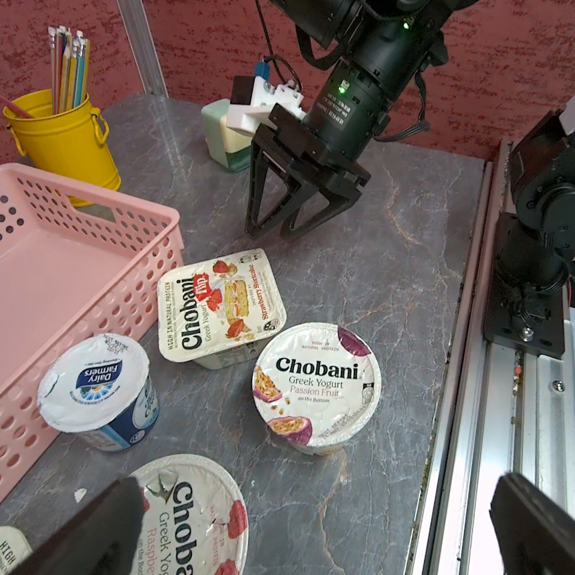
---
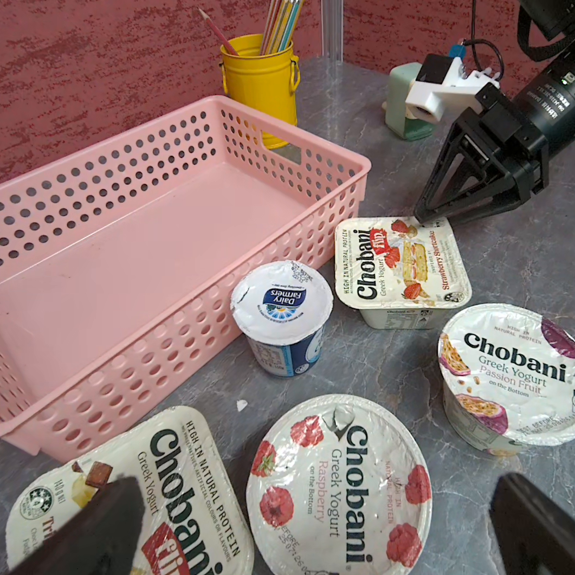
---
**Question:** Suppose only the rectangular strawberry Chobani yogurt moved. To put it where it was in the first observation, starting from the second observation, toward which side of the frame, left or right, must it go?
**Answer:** left

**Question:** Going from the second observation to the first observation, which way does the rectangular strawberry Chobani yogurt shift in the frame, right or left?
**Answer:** left

